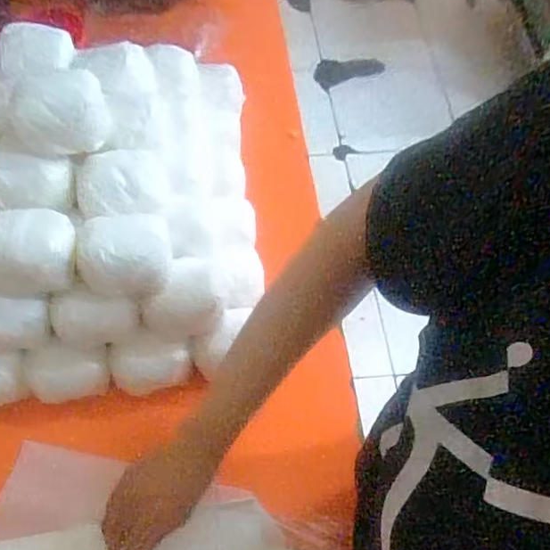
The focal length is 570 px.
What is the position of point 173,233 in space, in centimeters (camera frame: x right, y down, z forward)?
(-9.2, -3.3, 52.2)

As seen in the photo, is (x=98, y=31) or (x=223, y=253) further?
(x=98, y=31)

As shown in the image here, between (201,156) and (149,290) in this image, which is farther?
(201,156)

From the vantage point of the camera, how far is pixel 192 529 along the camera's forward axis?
0.457 meters

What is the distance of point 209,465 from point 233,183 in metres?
0.289

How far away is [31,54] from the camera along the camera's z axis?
22.98 inches

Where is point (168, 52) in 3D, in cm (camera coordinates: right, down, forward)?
(-10.9, -21.4, 62.4)

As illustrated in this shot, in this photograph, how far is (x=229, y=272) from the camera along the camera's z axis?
1.795 feet

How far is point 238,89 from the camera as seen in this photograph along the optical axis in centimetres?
71.0

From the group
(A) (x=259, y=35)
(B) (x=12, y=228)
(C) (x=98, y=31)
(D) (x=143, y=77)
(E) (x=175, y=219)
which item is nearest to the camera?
(B) (x=12, y=228)

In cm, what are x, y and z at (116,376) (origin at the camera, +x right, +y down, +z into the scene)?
(-14.8, 9.5, 51.4)

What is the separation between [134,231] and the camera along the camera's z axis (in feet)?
1.623

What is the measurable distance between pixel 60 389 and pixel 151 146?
23.9 cm

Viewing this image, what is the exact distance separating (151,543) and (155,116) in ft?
1.285

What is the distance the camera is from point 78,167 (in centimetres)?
51.4

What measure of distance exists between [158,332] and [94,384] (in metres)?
0.081

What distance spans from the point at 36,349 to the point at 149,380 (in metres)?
0.104

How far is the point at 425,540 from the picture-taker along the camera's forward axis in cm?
25.0

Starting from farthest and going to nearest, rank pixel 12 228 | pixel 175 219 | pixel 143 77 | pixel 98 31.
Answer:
pixel 98 31 → pixel 143 77 → pixel 175 219 → pixel 12 228

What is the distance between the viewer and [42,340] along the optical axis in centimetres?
49.6

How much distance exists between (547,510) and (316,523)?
301mm

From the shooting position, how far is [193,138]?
603mm

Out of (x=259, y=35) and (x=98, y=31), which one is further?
(x=259, y=35)
